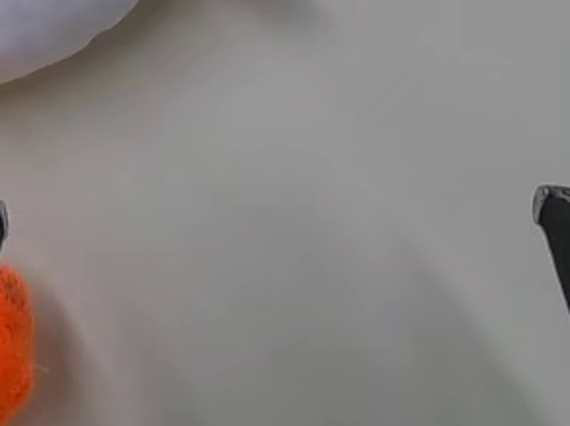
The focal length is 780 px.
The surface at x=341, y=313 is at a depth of 18.7 cm.
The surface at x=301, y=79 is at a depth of 20.5 cm.
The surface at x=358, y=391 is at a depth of 17.9 cm.
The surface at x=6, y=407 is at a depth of 15.6 cm.
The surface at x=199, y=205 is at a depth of 19.5 cm.
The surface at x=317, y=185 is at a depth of 19.8 cm.
